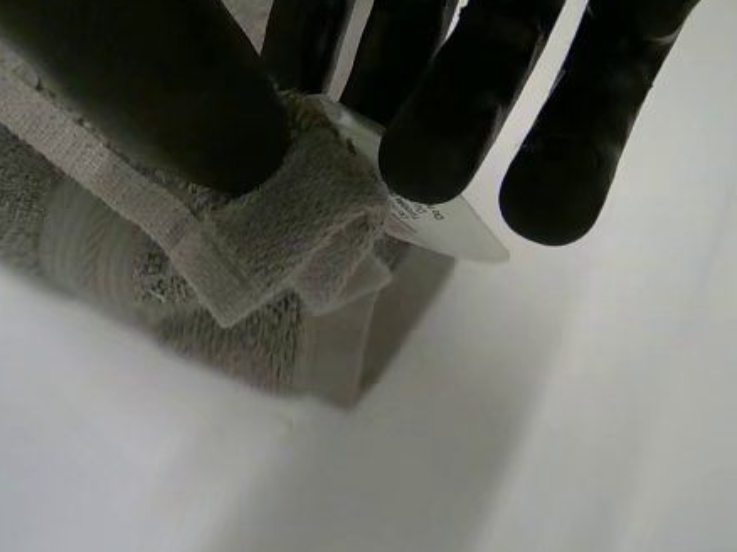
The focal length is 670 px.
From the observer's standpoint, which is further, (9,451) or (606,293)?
(606,293)

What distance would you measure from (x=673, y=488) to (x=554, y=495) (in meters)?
0.054

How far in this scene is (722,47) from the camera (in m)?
0.458

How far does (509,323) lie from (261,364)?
108 millimetres

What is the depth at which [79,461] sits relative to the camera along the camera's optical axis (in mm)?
201

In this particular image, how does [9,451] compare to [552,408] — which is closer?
[9,451]

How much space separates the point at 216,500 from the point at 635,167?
27.2cm

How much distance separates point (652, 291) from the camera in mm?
314

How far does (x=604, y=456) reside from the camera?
263 mm

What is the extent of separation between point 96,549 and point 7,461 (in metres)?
0.038

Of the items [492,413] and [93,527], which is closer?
[93,527]

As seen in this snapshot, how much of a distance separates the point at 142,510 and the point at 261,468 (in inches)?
1.53

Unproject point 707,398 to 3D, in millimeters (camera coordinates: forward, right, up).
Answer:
(291, 145, -52)

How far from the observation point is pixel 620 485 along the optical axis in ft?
0.851

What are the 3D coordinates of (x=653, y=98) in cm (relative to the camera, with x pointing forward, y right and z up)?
(39.6, 17.0, 10.6)

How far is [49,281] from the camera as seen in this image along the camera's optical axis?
216 millimetres

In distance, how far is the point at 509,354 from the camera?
0.891ft

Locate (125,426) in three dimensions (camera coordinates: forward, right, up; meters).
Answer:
(0.208, -0.077, -0.047)

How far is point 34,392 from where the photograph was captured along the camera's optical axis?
20.3cm

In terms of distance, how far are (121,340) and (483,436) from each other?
134mm

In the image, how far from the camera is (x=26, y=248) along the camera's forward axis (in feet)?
0.701
